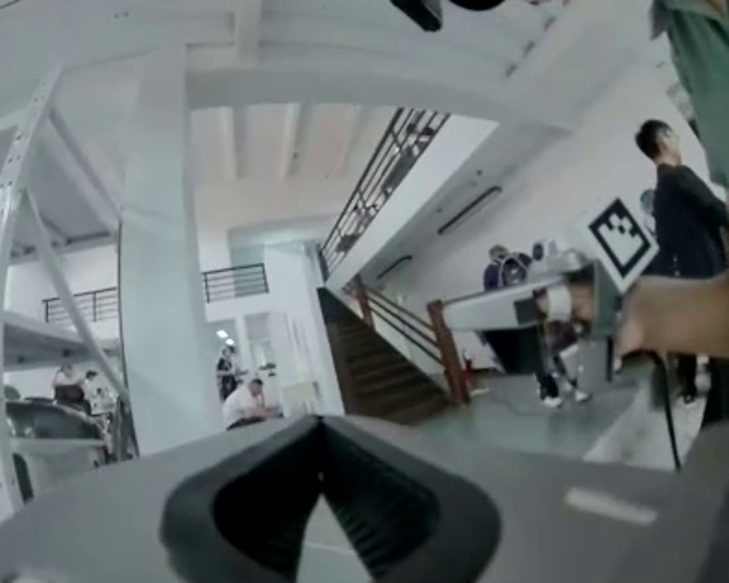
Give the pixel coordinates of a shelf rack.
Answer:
(2, 308)

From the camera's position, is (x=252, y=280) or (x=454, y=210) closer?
(x=454, y=210)

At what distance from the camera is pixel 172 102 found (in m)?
0.831

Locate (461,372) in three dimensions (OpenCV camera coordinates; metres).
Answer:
(1.164, 0.956, 3.282)

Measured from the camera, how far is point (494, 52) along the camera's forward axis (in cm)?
157.1

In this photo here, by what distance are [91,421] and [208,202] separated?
6.305 m

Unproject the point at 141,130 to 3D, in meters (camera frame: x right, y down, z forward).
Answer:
(-0.819, -0.624, 0.752)

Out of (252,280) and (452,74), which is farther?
(252,280)

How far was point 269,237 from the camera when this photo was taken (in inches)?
244.45

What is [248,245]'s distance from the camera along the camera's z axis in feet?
19.740

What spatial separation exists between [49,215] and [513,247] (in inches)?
166.13

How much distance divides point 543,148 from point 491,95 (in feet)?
5.196

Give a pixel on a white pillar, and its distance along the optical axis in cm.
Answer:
(163, 308), 65.6 cm

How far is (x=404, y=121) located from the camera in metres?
3.321

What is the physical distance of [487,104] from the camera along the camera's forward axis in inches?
70.56

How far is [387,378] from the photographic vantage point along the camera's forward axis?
138.33 inches

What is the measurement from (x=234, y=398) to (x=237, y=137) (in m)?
4.867

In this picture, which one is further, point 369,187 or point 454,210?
point 369,187

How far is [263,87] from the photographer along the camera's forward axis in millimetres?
1159
